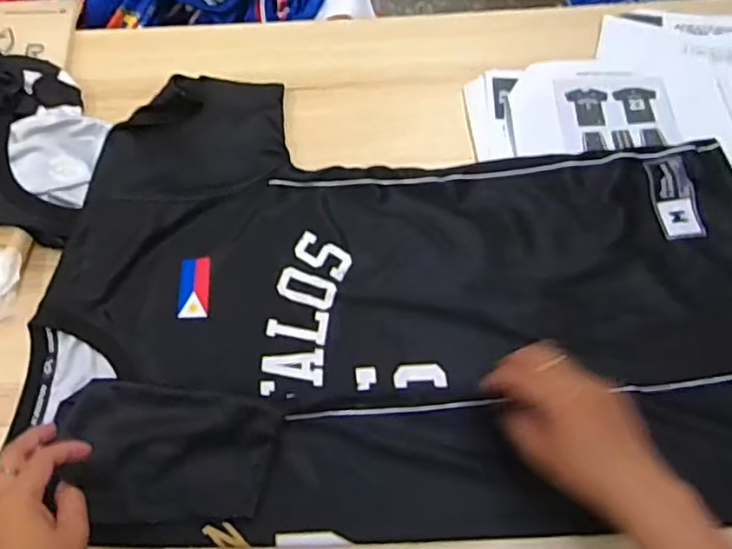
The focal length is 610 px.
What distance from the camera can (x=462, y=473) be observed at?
507mm

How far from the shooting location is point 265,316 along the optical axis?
566 millimetres

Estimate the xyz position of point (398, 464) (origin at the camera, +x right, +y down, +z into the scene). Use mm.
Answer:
(25, 157, 507)

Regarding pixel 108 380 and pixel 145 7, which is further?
pixel 145 7

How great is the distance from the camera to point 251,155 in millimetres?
621

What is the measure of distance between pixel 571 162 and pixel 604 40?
18.7 cm

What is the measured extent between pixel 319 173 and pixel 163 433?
0.965 feet

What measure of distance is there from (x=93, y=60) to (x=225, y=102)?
0.567ft

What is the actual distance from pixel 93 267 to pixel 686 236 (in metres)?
0.560

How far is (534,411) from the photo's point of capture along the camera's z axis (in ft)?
1.524

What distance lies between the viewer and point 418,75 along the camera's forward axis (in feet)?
2.251

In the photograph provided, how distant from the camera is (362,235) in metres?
0.600

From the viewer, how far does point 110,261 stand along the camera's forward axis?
561 mm

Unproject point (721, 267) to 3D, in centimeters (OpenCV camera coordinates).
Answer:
(31.7, -0.6, 58.8)

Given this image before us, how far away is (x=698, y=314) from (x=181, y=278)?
47.0 cm

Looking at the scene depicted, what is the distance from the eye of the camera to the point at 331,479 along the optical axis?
49.6cm

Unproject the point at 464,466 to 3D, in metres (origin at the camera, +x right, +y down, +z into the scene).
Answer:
(0.078, 0.158, 0.509)

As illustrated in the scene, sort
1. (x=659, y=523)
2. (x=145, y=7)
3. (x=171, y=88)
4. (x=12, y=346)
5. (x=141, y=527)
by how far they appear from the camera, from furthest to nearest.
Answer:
(x=145, y=7) > (x=171, y=88) > (x=12, y=346) > (x=141, y=527) > (x=659, y=523)

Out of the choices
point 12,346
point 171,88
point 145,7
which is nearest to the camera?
point 12,346

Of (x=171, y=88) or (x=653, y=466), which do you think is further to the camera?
(x=171, y=88)

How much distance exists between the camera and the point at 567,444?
45.0 cm

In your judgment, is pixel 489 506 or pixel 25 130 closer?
pixel 489 506

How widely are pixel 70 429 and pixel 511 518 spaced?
368 millimetres
